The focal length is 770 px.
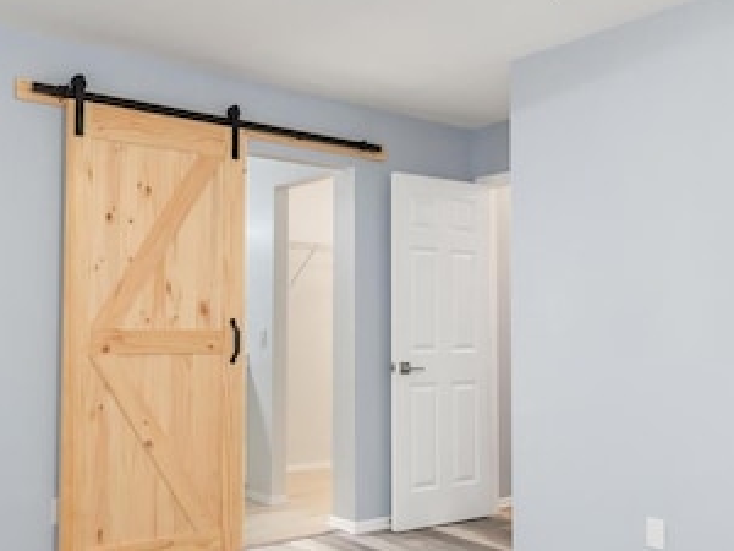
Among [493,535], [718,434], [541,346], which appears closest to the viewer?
[718,434]

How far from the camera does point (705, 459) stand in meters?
3.21

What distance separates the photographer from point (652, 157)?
3514mm

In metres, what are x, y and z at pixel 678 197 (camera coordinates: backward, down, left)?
(-3.41, -0.31, -1.27)

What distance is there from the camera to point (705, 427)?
3225 millimetres

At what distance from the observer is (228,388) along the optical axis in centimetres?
392

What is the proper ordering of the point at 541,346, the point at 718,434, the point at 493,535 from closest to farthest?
the point at 718,434 → the point at 541,346 → the point at 493,535

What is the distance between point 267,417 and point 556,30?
3.04m

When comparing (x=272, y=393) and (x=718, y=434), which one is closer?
(x=718, y=434)

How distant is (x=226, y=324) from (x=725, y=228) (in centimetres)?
228

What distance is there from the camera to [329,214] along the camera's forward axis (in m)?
6.92

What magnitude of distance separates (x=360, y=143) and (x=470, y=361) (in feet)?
5.02

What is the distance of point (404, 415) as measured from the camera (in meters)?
4.59

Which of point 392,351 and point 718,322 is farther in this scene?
point 392,351

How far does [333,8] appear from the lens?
3.34 metres

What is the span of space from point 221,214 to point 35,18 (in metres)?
1.26

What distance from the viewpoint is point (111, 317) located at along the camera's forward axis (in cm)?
351

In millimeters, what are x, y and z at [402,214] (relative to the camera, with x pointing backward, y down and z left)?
(-4707, -357, -190)

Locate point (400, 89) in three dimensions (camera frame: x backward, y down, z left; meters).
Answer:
(-4.45, -1.03, -0.16)

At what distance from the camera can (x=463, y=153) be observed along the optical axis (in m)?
5.32

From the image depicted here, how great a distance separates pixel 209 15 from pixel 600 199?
1937 millimetres

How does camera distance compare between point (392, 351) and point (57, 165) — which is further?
point (392, 351)

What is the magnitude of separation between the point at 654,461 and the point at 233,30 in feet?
8.64
